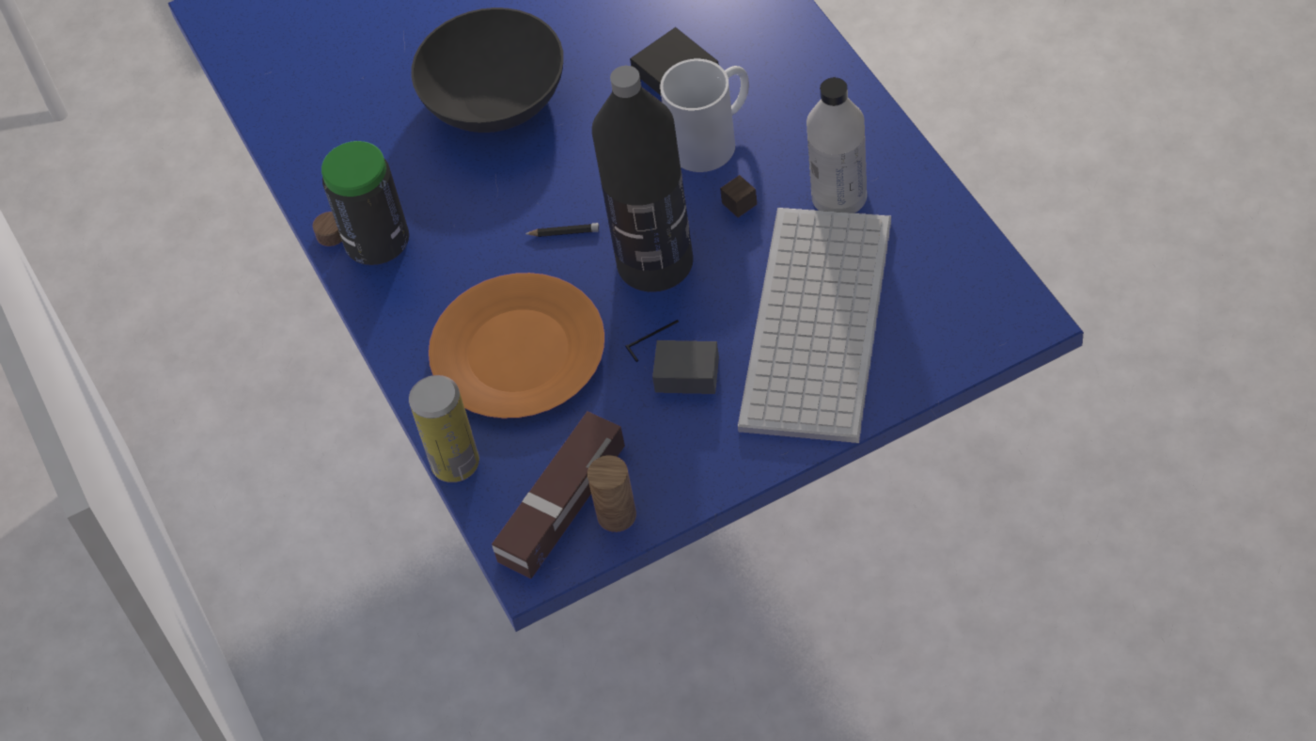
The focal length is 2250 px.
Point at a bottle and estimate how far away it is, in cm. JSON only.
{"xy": [642, 185], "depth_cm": 238.5}
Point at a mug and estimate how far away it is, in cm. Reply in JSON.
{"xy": [703, 111], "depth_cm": 254.6}
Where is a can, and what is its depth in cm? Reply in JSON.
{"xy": [444, 428], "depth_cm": 232.9}
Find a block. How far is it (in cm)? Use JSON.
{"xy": [738, 196], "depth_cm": 256.8}
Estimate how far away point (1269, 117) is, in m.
3.647
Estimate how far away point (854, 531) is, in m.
3.283
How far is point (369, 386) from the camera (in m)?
3.518
